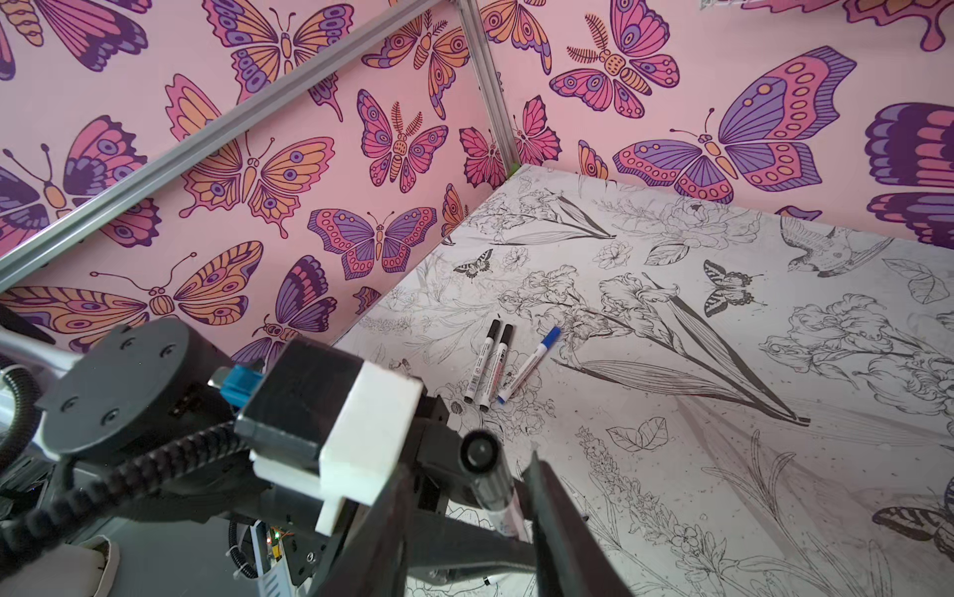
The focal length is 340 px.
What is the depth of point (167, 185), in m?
0.522
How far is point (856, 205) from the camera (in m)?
0.440
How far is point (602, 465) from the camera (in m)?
0.387
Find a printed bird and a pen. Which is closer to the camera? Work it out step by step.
Printed bird: at (830, 257), depth ≈ 43.5 cm
Pen: at (548, 341), depth ≈ 50.2 cm
Compare the depths: 43.5 < 50.2
Answer: printed bird
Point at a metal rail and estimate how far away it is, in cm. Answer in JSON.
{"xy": [197, 144], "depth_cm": 50.7}
